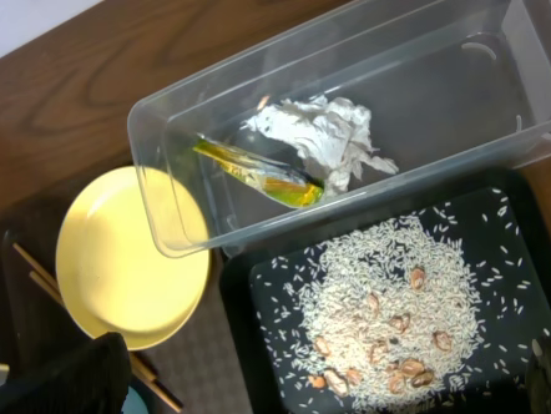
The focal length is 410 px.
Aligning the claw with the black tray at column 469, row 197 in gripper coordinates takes 12.4 cm to the right and 5.3 cm down.
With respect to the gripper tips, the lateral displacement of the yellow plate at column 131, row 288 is 20.5 cm to the left.
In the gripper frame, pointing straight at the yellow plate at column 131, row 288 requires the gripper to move down.
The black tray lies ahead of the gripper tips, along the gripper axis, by 25.4 cm.
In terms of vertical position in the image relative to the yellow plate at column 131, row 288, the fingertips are further down.
